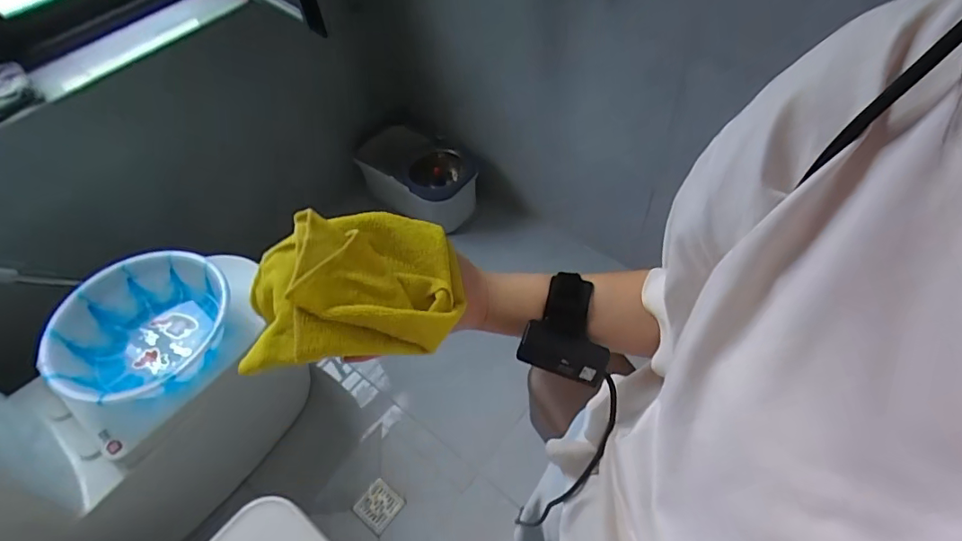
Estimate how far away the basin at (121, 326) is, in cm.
106.0
